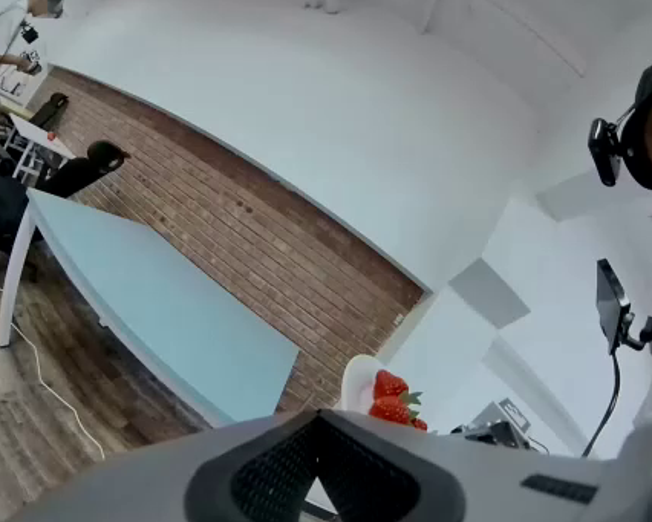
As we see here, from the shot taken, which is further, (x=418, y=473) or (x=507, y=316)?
(x=507, y=316)

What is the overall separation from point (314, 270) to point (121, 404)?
1.312 meters

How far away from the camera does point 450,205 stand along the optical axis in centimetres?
117.4

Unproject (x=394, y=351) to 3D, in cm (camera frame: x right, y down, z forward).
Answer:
(34.9, 44.7, 108.0)

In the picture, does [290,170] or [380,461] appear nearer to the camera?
[380,461]

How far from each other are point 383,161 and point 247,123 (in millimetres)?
787

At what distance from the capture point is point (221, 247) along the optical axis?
1.273m

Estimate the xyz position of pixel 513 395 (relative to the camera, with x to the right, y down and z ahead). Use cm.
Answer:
(127.7, 84.2, 114.0)

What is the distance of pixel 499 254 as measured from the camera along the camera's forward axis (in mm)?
939

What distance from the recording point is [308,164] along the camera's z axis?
1.198 meters

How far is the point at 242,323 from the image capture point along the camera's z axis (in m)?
0.987

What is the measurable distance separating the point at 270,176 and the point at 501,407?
4.641ft

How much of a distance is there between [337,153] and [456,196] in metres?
0.674

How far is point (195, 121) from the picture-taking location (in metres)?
1.230

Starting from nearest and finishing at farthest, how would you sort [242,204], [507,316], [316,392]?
[507,316], [316,392], [242,204]

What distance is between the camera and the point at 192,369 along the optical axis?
0.484m

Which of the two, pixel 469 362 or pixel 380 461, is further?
pixel 469 362

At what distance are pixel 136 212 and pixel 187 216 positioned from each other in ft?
1.366

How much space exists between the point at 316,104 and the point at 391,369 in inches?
58.27

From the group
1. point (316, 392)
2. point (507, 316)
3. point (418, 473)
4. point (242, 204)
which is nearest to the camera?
point (418, 473)

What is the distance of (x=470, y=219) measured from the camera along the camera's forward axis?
1.168 metres

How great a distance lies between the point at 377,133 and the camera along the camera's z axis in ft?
3.954

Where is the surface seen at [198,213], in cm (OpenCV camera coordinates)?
(-76.3, -30.6, 129.6)
